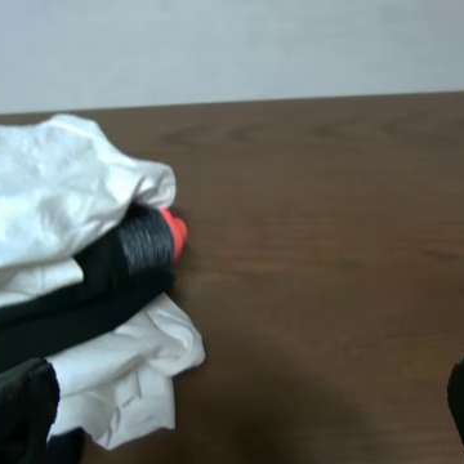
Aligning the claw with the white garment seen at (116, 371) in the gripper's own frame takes 0.08 m to the left and 0.11 m down.
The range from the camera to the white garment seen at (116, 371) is 0.24 m.
